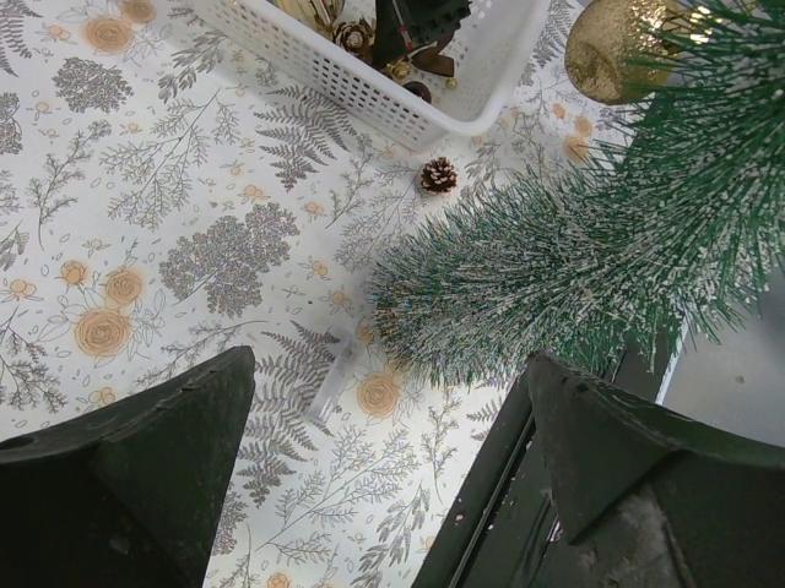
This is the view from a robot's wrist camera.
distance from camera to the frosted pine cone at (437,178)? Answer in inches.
19.4
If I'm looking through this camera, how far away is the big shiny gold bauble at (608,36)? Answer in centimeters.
15.3
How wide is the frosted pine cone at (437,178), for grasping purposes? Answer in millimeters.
37
